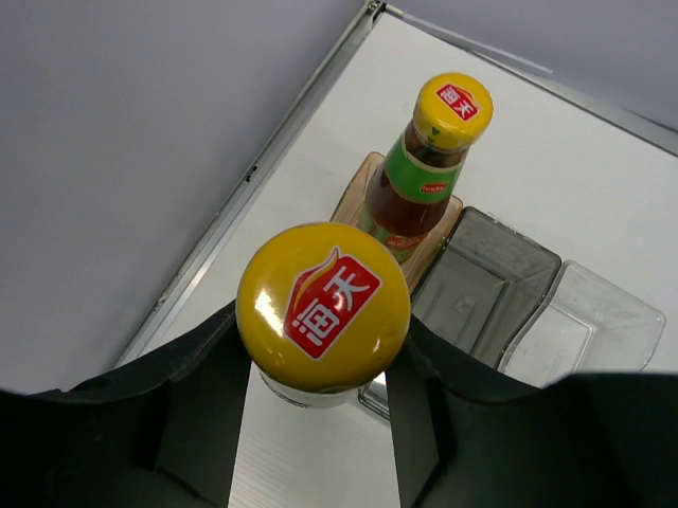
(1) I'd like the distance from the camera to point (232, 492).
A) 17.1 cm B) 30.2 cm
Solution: B)
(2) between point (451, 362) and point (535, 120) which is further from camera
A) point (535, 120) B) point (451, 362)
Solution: A)
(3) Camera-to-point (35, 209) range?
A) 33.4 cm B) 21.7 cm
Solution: B)
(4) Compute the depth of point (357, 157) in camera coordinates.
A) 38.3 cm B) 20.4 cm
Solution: A)
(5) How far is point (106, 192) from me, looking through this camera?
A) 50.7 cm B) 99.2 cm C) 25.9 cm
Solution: C)
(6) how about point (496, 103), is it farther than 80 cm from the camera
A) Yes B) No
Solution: B)
